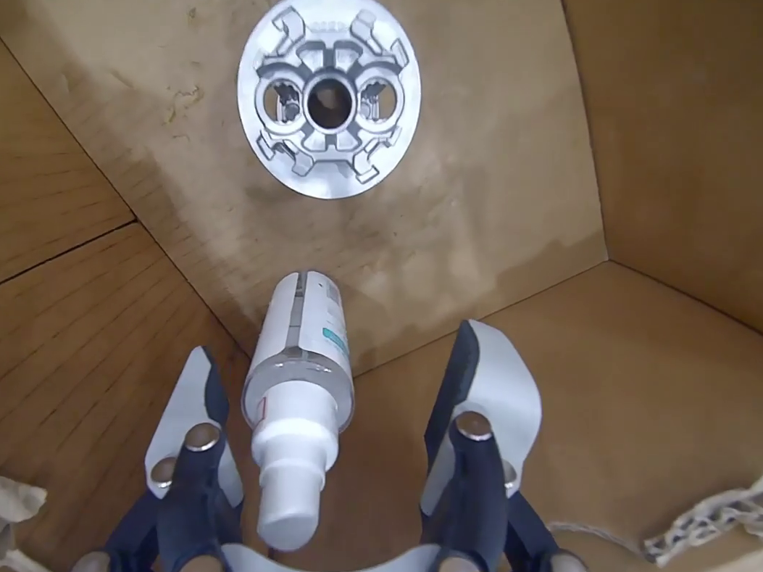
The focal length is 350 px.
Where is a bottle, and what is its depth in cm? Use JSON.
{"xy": [297, 400], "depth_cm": 10.3}
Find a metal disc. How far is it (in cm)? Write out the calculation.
Position in the image: (330, 81)
Endpoints: (238, 93), (420, 93)
Apparent size = 420 - 238 = 182 px
Actual size ≈ 7.9 cm
Depth = focal length × actual size / apparent size = 350 × 7.9 / 182 = 15.2 cm
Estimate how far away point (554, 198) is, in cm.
18.4
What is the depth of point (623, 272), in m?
0.185
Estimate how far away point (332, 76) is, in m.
0.143
